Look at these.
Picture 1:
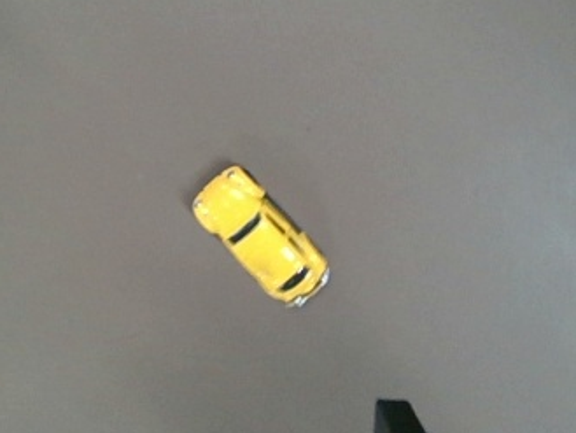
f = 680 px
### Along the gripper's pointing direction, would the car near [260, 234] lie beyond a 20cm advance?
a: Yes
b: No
a

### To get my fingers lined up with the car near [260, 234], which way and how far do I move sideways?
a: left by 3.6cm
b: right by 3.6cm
b

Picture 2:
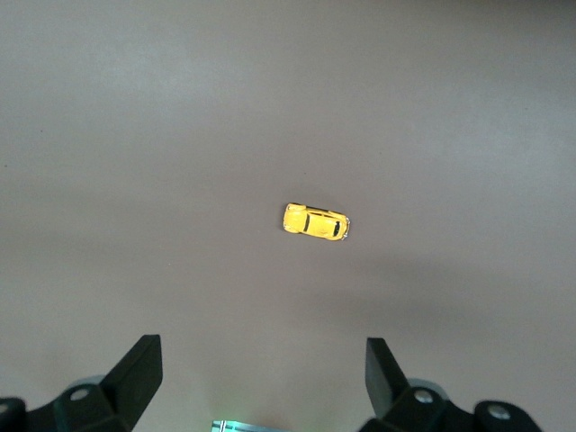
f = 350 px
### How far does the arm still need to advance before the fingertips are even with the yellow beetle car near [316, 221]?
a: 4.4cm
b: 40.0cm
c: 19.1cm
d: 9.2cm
b

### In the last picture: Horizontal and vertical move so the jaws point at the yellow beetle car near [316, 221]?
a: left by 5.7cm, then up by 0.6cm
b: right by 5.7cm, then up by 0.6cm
b

